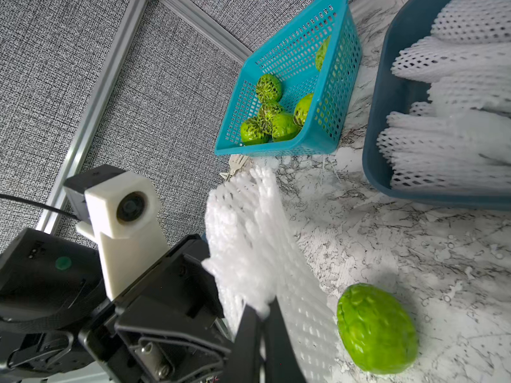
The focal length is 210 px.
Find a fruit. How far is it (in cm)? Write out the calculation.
Position in the image: (377, 331)
Opposite edges: (345, 347), (404, 311)
Span in pixels = sqrt((404 - 345)^2 + (347 - 311)^2) = 69 px
Actual span ≈ 6.6 cm
Depth = focal length * actual span / span in pixels = 210 * 6.6 / 69 = 20.1 cm
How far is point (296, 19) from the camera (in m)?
0.416
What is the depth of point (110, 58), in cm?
58.5
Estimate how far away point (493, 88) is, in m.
0.175
